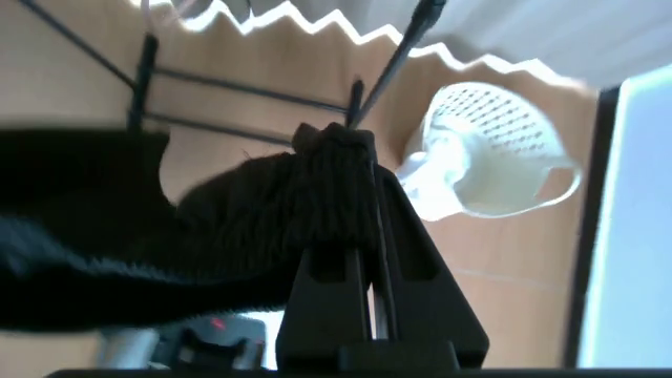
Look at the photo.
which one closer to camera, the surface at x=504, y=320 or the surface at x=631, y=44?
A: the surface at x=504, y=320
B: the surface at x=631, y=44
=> B
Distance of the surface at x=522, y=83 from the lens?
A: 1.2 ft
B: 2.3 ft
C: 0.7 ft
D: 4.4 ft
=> D
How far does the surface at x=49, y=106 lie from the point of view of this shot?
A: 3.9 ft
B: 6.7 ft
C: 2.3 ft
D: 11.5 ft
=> A
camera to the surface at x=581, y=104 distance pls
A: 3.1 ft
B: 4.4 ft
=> B
